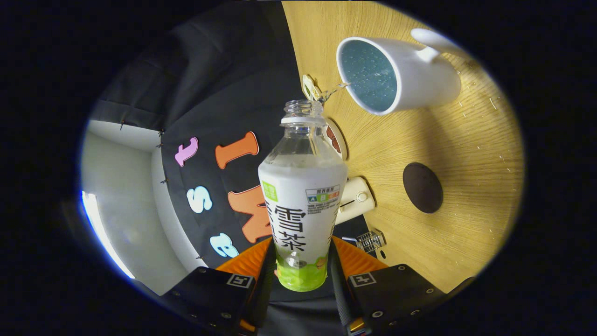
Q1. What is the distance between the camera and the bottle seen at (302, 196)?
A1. 3.2 inches, roughly.

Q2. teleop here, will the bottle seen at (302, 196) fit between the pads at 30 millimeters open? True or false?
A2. false

